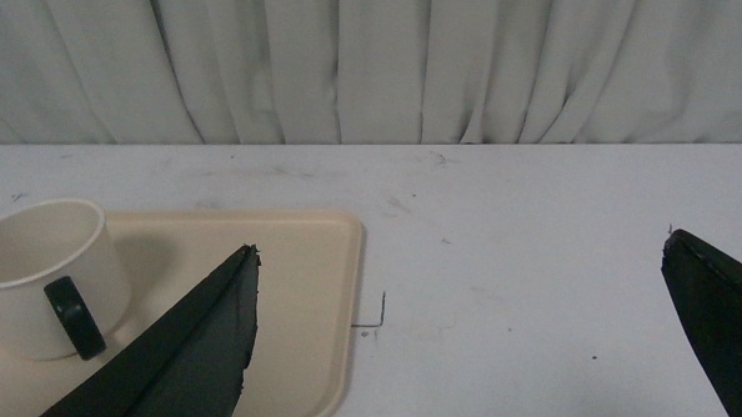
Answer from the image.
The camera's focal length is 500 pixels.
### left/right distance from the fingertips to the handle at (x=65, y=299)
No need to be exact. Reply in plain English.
The side-to-side move that centers the gripper on the handle at (x=65, y=299) is 22 centimeters to the left.

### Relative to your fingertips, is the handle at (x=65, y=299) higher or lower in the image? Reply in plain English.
In the image, the handle at (x=65, y=299) appears lower than the fingertips.

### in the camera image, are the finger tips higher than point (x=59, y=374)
Yes.

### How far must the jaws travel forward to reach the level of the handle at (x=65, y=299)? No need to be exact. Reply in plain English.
The forward distance from the fingertips along the tool axis to the handle at (x=65, y=299) is 15 centimeters.

